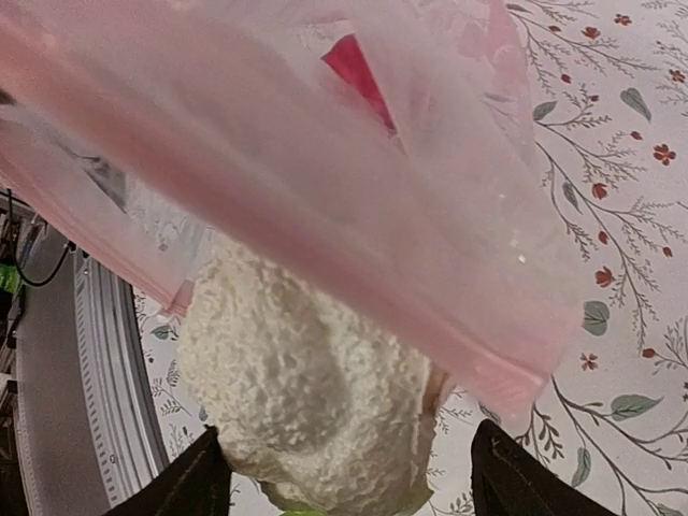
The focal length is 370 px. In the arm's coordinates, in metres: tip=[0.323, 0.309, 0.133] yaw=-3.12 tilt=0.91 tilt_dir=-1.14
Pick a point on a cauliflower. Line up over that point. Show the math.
Cauliflower: at (320, 403)
Spot straight below the gripper: (350, 442)
Offset right in the picture ≈ 0.004 m
Offset up in the picture ≈ 0.012 m
Picture right, in the arm's axes = (cos(yaw), sin(yaw)) = (cos(-3.12), sin(-3.12)) = (-1.000, -0.022)
Picture up, in the arm's axes = (-sin(yaw), cos(yaw)) = (0.022, -1.000)
Move = offset right × picture right + offset up × picture up = 0.004 × (-1.000, -0.022) + 0.012 × (0.022, -1.000) = (-0.004, -0.012) m
Target = tip + move = (0.323, 0.309) + (-0.004, -0.012) = (0.319, 0.297) m
Length of the move = √((-0.004)² + (-0.012)²) = 0.013 m
Already lined up (within 0.02 m)? 0.013 < 0.02, so yes
